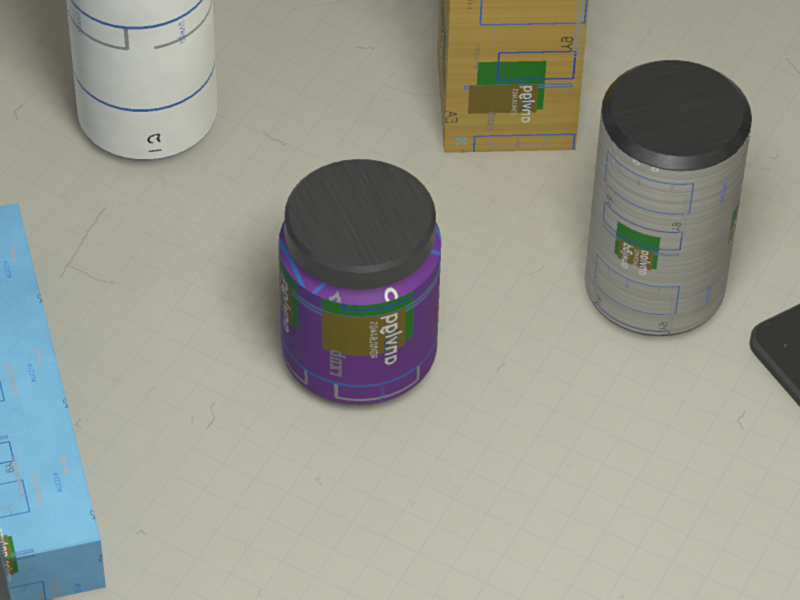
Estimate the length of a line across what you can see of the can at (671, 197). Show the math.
Real size ≈ 6.5 cm
Edges: (593, 189), (738, 205)
Size in pixels = √((738 − 593)² + (205 − 189)²) = 146 px
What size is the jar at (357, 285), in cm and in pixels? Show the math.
Real size ≈ 11.1 cm
Edges: (353, 403), (363, 159)
Size in pixels = √((363 − 353)² + (403 − 159)²) = 244 px
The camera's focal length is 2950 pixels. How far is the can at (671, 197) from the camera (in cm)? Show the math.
Distance = focal length × real size ÷ size in pixels = 2950 × 6.5 ÷ 146 = 131.3 cm
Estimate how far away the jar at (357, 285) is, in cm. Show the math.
Distance = focal length × real size ÷ size in pixels = 2950 × 11.1 ÷ 244 = 134.2 cm
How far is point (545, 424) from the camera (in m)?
1.33
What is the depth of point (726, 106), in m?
1.29
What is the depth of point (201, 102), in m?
1.41
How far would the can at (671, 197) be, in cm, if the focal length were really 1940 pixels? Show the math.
Distance = focal length × real size ÷ size in pixels = 1940 × 6.5 ÷ 146 = 86.4 cm
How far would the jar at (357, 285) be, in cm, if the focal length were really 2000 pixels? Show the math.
Distance = focal length × real size ÷ size in pixels = 2000 × 11.1 ÷ 244 = 91.0 cm
